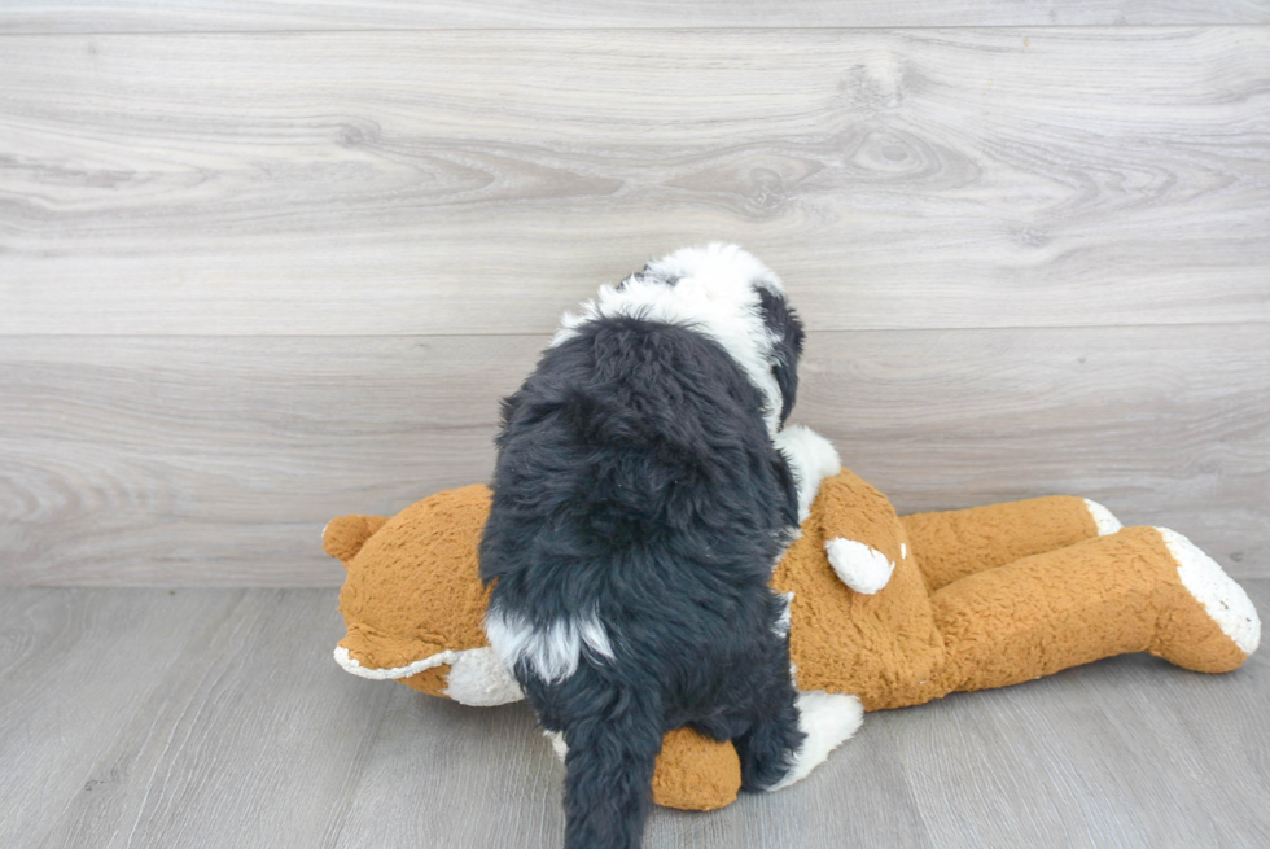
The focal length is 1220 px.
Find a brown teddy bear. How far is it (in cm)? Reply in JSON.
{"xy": [841, 608], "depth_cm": 81.9}
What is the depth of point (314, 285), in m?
0.96
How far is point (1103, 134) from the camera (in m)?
0.92
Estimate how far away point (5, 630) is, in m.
0.99
